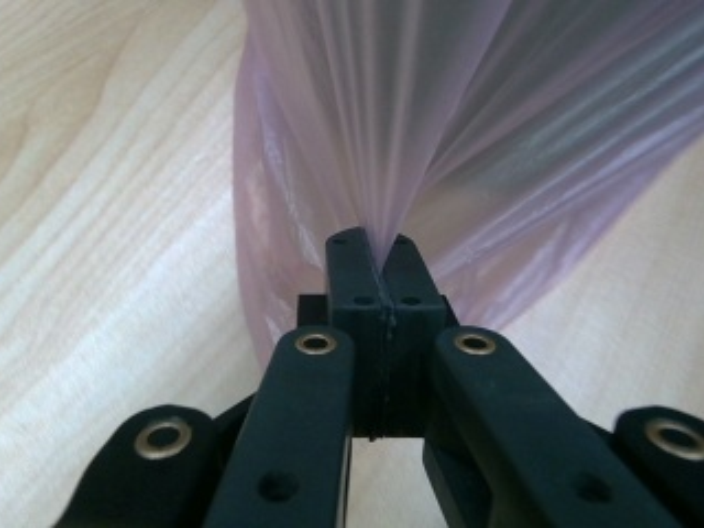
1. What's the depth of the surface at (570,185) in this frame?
16.9 centimetres
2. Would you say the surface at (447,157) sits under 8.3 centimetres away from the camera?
no
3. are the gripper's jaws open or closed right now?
closed, pinching something
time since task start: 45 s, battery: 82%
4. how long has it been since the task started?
45 seconds
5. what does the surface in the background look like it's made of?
it looks like pale wood, or something with a wood grain finish.
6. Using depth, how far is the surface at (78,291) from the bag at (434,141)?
11.9 centimetres
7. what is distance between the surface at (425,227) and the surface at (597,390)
6.9 centimetres
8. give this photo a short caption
robot gripper at work over a table
